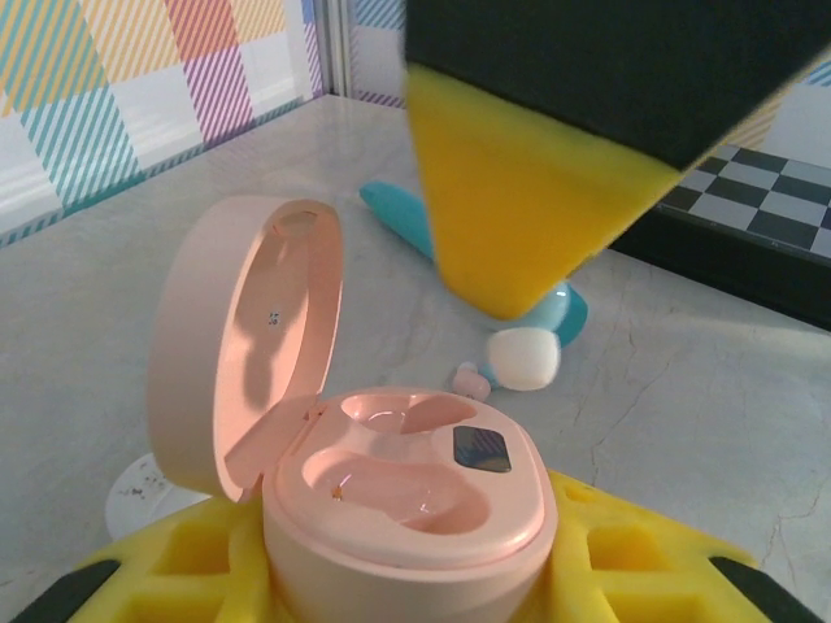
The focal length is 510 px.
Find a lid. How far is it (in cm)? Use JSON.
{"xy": [247, 321], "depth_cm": 8.1}
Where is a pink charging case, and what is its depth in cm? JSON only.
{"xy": [410, 509], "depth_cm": 6.6}
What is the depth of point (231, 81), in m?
0.598
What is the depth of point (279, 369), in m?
0.097
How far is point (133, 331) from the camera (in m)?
0.328
